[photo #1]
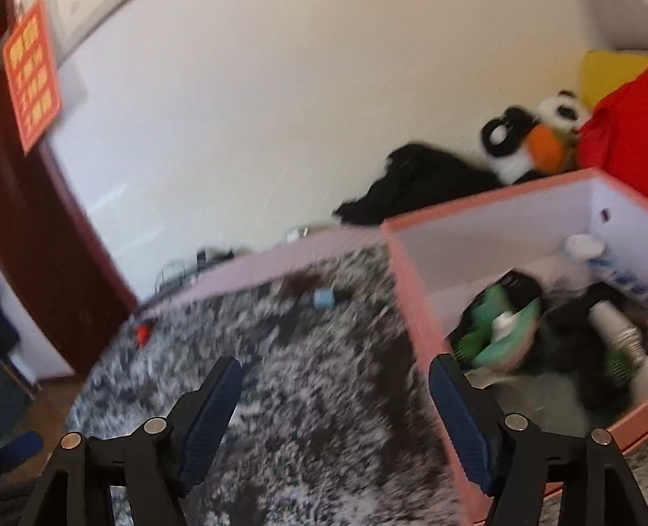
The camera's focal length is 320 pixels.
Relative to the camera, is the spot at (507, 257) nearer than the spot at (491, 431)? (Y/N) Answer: N
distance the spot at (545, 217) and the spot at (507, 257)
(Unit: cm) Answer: Approx. 8.6cm
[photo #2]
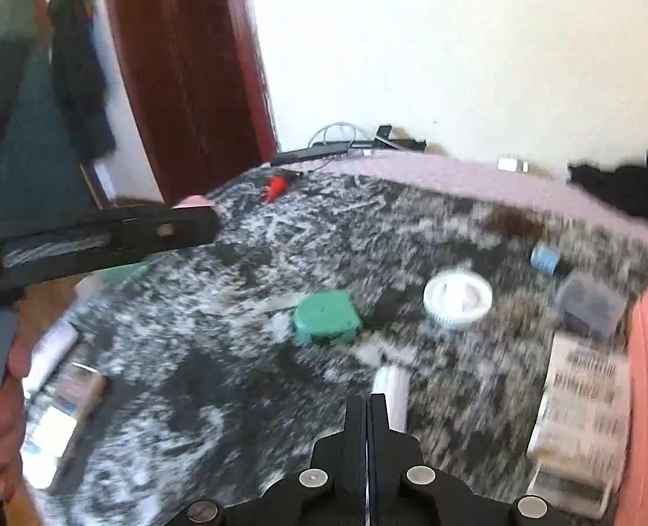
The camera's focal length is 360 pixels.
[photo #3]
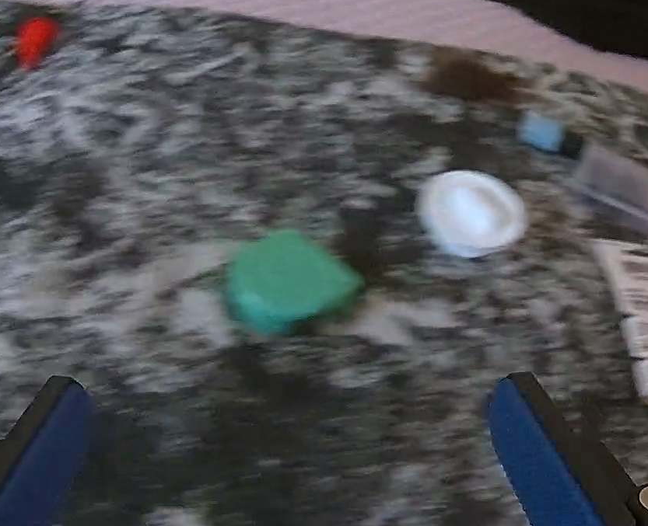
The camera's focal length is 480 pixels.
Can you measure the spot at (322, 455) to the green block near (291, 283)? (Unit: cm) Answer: Approx. 9.0cm
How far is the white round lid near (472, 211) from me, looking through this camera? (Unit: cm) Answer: Approx. 31.7cm
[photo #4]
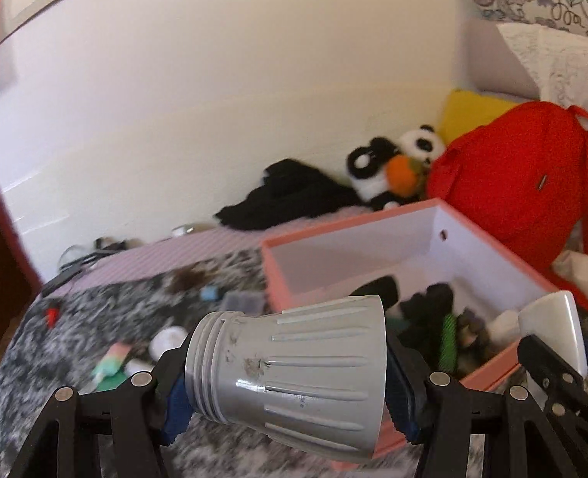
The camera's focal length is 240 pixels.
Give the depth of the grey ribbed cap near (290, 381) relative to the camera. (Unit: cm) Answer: Approx. 7.5cm
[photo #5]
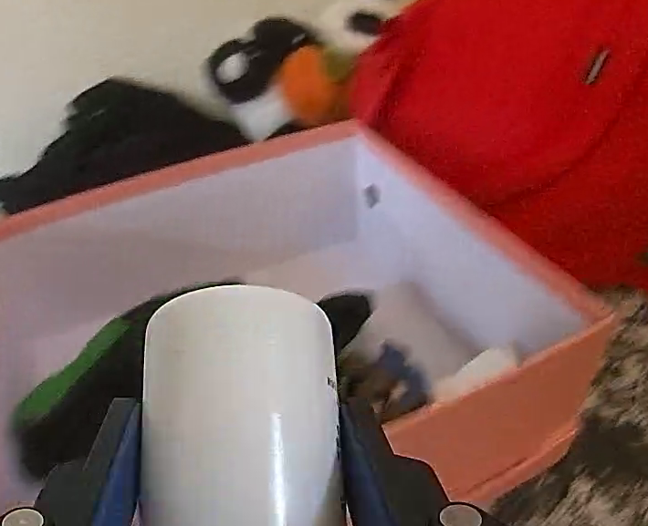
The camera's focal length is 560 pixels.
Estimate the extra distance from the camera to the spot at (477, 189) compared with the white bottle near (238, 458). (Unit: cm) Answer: Approx. 39.6cm
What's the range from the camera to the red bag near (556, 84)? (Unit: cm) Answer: Approx. 46.5cm
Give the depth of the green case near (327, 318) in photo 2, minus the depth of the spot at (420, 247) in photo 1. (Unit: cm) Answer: -7.2cm
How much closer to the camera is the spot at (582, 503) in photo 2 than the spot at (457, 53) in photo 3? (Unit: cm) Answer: 29.4cm
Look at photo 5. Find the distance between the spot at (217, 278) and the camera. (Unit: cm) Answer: Approx. 53.2cm
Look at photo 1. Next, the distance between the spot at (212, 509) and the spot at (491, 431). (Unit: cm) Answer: Approx. 33.4cm
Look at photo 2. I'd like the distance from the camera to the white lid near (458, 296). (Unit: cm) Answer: Approx. 30.7cm
